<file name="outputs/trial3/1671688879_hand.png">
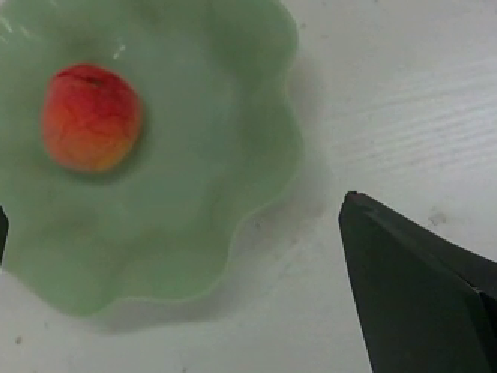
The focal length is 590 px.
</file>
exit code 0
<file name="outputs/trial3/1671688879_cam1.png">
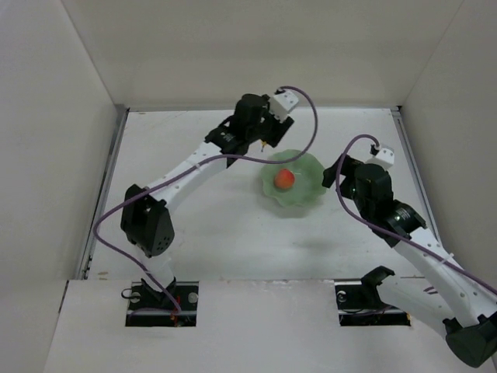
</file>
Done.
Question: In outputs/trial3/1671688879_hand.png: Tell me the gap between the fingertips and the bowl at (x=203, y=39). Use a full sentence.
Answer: The straight-line distance between the gripper tips and the bowl at (x=203, y=39) is 245mm.

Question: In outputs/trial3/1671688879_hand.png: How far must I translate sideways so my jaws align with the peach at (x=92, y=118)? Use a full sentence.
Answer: The horizontal offset in the image from the tool tip to the peach at (x=92, y=118) is 52mm to the left.

